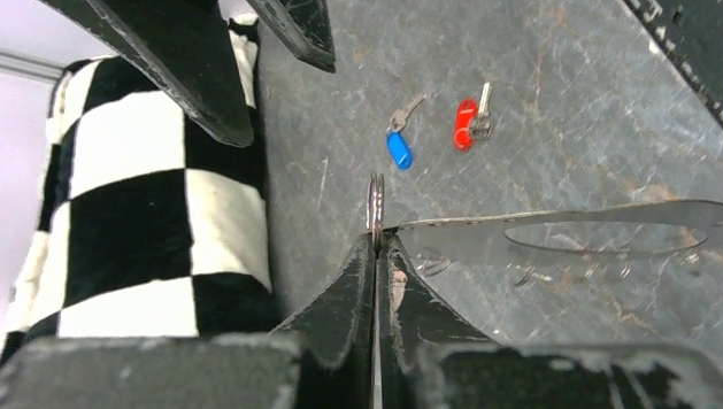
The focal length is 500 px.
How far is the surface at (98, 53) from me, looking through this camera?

That's 34.7 inches.

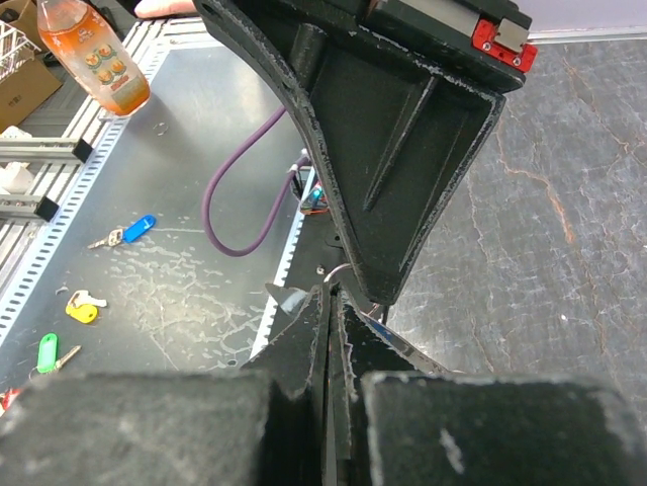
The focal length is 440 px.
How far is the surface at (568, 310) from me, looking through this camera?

That's 15.4 inches.

